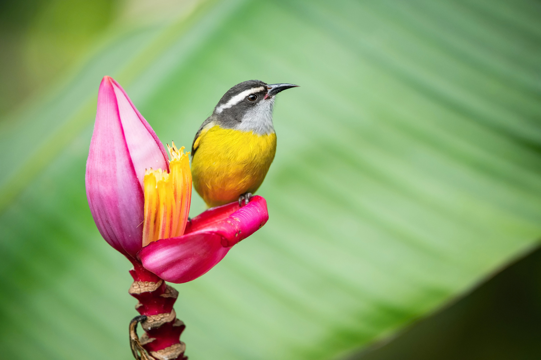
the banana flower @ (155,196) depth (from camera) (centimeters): 21.9
